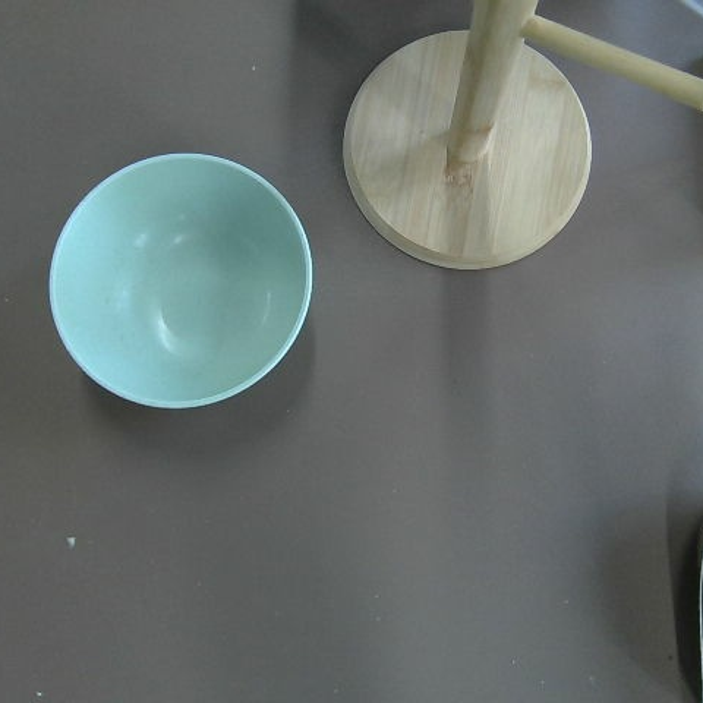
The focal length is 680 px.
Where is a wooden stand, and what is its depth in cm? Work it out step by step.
Position in the image: (466, 150)
Opposite edges: (440, 34), (580, 198)
Span in the image = √((580 - 440)² + (198 - 34)²) = 216 px
Actual span ≈ 13.3 cm
Distance = focal length × actual span / span in the image = 680 × 13.3 / 216 = 41.9 cm
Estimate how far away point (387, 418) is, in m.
0.394
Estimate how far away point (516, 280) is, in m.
0.407
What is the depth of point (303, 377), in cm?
39.8
